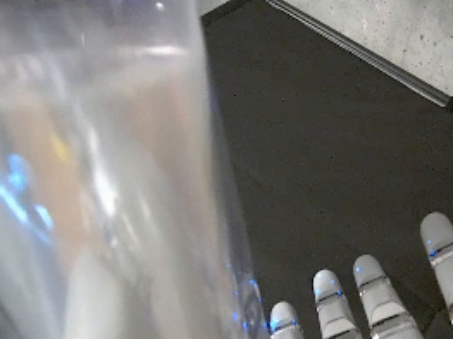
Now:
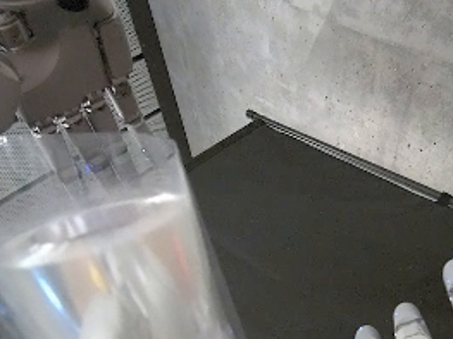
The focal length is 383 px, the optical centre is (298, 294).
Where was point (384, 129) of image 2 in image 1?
[397, 15]
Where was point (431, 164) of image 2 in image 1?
[444, 62]
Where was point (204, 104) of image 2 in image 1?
out of view
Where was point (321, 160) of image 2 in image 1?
[321, 48]
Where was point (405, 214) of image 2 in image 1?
[408, 119]
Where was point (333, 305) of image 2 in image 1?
[320, 214]
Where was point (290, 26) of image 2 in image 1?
out of view
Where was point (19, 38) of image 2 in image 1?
out of view
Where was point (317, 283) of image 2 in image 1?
[305, 188]
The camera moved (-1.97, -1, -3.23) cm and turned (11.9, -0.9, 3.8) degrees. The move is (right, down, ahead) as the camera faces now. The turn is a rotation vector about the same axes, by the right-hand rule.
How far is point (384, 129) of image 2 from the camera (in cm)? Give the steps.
Same point in image 1: (397, 15)
Lens distortion: small, but non-square pixels can throw off triangulation
Depth by eye ≈ 98.1 cm
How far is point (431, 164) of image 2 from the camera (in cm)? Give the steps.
Same point in image 1: (444, 62)
Lens distortion: small, but non-square pixels can throw off triangulation
Depth by eye ≈ 94.0 cm
